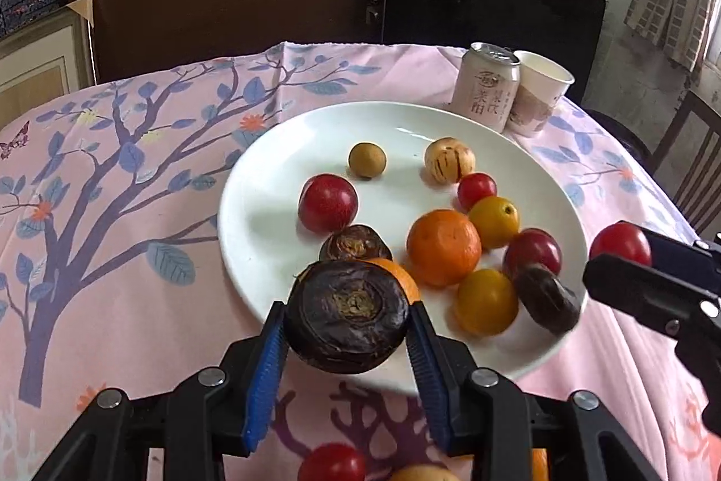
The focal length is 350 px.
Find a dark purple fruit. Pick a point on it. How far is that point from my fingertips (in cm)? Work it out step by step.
Where the fingertips would meet: at (346, 316), depth ≈ 13.1 cm
Dark purple fruit: at (346, 309), depth ≈ 10.8 cm
Ahead = object depth − fingertip depth = 10.8 − 13.1 = -2.3 cm
Right of the fingertips ≈ 0.0 cm
Down from the fingertips ≈ -0.9 cm
Total distance = √(ahead² + right² + down²) = √((-2.3)² + 0.0² + (-0.9)²) = 2.5 cm
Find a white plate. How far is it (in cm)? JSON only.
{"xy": [264, 242], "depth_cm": 21.7}
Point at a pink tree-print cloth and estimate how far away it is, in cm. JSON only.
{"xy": [75, 273], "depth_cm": 19.5}
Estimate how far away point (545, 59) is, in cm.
32.7
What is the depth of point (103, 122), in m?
0.316
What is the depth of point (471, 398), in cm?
7.2
